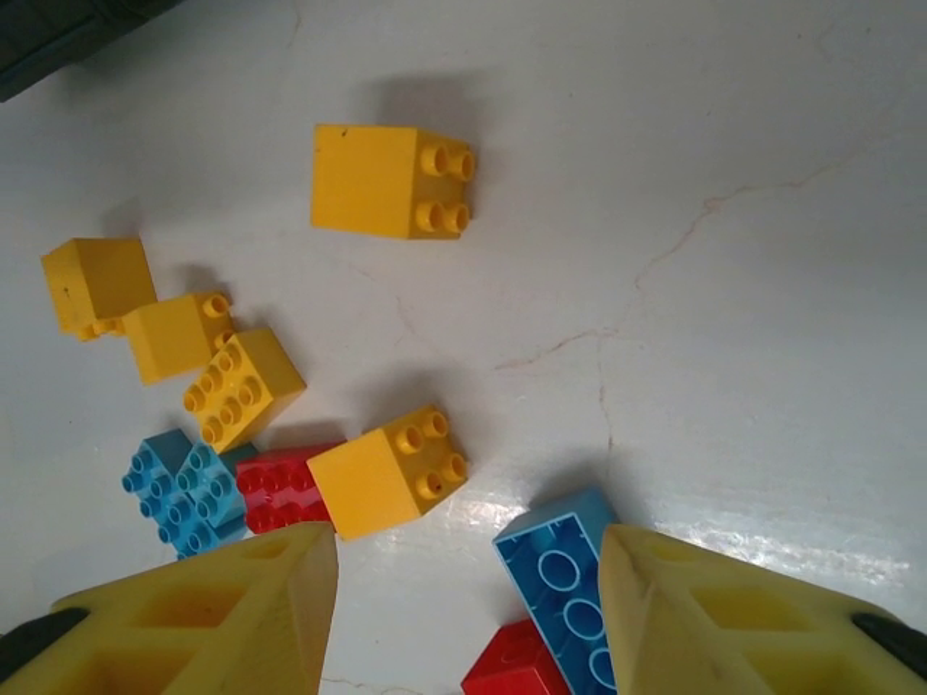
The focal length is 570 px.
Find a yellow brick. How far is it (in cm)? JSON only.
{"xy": [388, 471], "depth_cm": 18.4}
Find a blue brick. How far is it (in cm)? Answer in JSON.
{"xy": [572, 579], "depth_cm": 17.0}
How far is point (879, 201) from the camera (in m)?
0.136
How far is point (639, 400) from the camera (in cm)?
17.2
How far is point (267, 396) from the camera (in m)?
0.224
